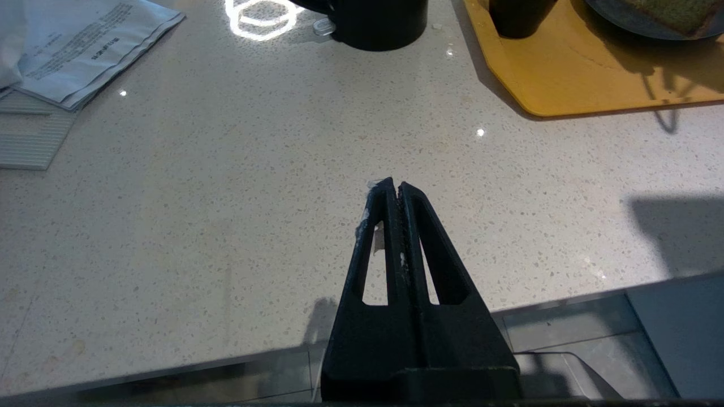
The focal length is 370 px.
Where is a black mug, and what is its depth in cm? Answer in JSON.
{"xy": [375, 24], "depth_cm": 45.4}
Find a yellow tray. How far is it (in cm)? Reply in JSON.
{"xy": [584, 68], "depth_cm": 46.0}
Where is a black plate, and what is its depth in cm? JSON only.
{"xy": [626, 20], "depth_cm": 47.1}
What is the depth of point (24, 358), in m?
0.312
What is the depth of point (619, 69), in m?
0.459
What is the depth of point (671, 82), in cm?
44.7
